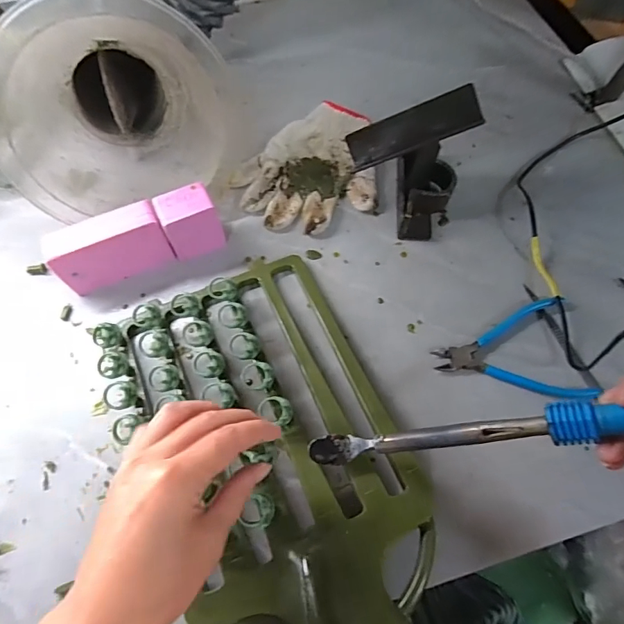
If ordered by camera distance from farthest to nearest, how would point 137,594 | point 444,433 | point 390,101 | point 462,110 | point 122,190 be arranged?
point 390,101, point 122,190, point 462,110, point 444,433, point 137,594

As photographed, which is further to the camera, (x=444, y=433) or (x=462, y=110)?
(x=462, y=110)

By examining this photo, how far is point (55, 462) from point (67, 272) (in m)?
0.177

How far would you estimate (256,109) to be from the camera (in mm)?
604

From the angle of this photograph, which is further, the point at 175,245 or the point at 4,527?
the point at 175,245

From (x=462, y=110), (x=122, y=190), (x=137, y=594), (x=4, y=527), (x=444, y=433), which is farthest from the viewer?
(x=122, y=190)

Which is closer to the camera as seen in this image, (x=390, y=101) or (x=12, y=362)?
(x=12, y=362)

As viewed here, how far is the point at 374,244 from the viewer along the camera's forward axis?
49.9 centimetres

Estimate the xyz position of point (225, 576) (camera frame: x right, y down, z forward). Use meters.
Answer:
(-0.063, 0.192, 0.323)

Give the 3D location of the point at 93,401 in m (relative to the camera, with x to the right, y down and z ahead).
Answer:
(-0.205, 0.084, 0.418)

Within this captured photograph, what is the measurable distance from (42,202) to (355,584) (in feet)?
1.412

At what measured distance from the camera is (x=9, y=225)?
1.668 feet

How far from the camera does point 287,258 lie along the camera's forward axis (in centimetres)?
47.1

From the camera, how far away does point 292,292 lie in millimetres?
469

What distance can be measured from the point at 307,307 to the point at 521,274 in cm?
23.5

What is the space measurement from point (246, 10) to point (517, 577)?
4.147 feet

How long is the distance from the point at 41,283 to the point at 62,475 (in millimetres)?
206

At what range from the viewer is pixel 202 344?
406 mm

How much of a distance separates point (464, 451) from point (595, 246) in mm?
288

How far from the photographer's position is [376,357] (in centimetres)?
43.7

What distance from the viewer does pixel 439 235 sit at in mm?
506

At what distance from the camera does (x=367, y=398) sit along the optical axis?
0.395 m

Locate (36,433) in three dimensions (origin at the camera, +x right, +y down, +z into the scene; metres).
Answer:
(-0.250, 0.111, 0.404)
